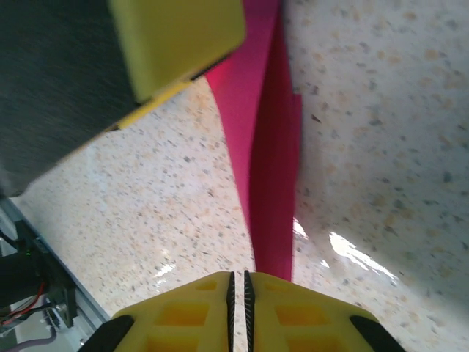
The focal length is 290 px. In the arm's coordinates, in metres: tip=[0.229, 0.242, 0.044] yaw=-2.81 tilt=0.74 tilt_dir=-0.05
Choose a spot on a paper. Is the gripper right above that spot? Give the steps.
Paper: at (259, 108)
Where the gripper would land: (293, 249)
Gap right in the image ~ -0.015 m
Gap up in the image ~ 0.057 m
Image right, in the arm's axes = (cos(yaw), sin(yaw)) = (cos(-2.81), sin(-2.81)) = (-0.946, -0.326)
Image up, in the arm's axes = (-sin(yaw), cos(yaw)) = (0.326, -0.946)
Move = gap right * image right + gap up * image up = -0.015 * (-0.946, -0.326) + 0.057 * (0.326, -0.946) = (0.033, -0.049) m
Goal = tip + move = (0.229, 0.242) + (0.033, -0.049) = (0.262, 0.193) m
Distance to move = sqrt(0.033**2 + (-0.049)**2) = 0.059 m
Lined up (within 0.02 m)? 0.059 >= 0.02, so no
